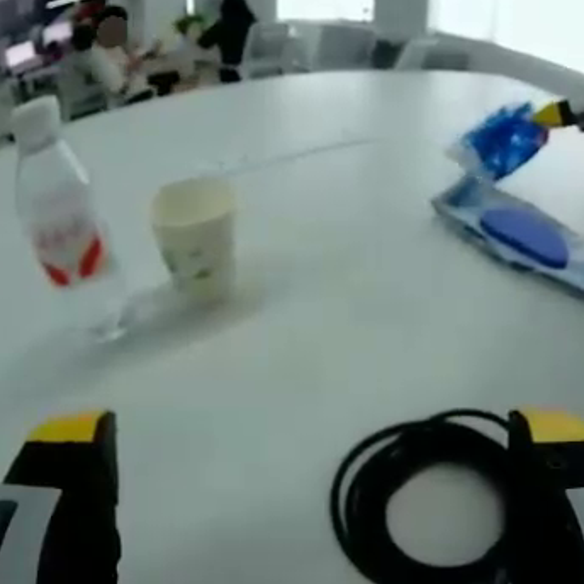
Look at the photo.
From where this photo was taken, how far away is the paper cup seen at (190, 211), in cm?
roughly 26 centimetres
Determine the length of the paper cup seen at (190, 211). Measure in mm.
roughly 94 millimetres
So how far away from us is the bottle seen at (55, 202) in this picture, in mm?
roughly 167 millimetres
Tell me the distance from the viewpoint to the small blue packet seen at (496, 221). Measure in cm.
roughly 35 centimetres
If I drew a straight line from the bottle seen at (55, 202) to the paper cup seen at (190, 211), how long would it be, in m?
roughly 0.11 metres
